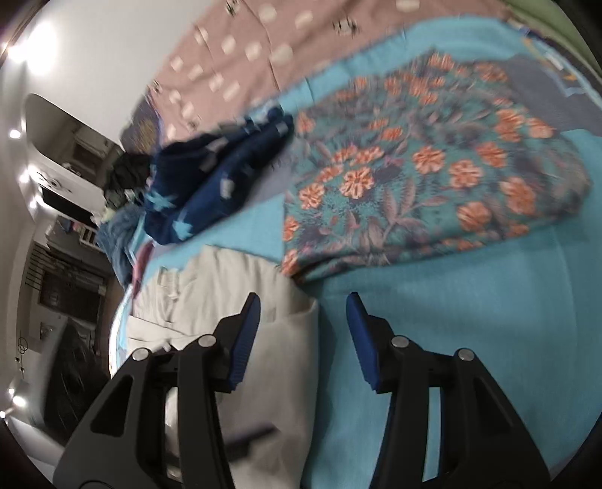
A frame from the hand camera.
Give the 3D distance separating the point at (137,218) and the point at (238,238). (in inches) approximately 37.1in
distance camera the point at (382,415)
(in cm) approximately 9.2cm
